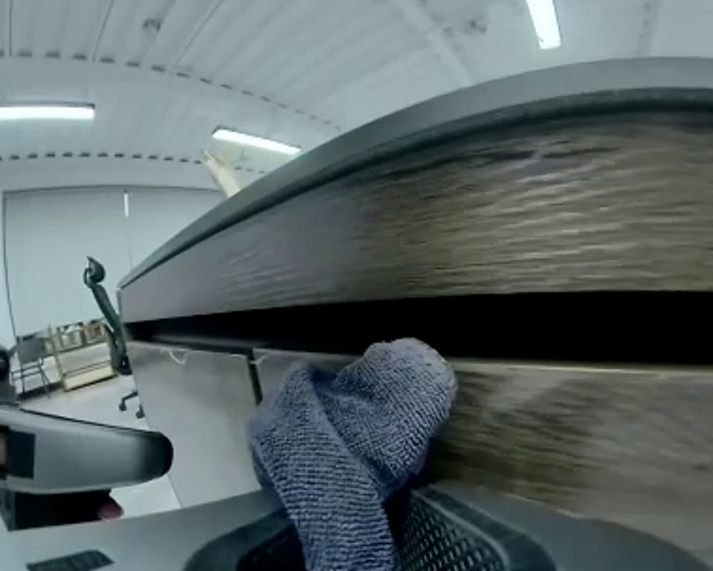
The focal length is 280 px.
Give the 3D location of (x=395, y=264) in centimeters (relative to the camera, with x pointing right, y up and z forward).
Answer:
(1.4, 0.8, 10.1)

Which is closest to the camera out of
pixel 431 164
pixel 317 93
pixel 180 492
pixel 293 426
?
pixel 293 426

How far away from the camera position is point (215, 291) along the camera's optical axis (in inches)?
7.08

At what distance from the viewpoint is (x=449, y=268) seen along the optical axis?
0.09 meters

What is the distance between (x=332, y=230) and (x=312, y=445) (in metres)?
0.08

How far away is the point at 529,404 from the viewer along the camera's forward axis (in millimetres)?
78

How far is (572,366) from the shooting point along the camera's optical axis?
70 millimetres

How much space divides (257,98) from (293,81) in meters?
0.45

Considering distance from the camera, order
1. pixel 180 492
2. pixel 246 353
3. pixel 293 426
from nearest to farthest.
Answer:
pixel 293 426 < pixel 246 353 < pixel 180 492

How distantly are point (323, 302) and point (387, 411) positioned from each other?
0.193 ft

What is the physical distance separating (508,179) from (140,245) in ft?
15.61

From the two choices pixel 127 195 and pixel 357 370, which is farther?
pixel 127 195

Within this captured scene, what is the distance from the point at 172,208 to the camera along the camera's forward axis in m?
4.01

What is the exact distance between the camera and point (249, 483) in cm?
20.3

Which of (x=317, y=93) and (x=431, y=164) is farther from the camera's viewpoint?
(x=317, y=93)

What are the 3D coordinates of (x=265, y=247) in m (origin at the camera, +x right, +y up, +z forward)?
(-0.047, 0.020, 0.145)

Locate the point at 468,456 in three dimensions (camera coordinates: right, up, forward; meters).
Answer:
(0.043, -0.065, 0.091)

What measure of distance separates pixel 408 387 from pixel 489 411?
0.108ft

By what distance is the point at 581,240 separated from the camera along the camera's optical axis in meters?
0.07

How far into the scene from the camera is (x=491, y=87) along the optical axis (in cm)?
7.4

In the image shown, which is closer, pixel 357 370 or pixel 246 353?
pixel 357 370

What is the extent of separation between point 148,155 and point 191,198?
95.2cm

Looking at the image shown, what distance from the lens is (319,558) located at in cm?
5.4
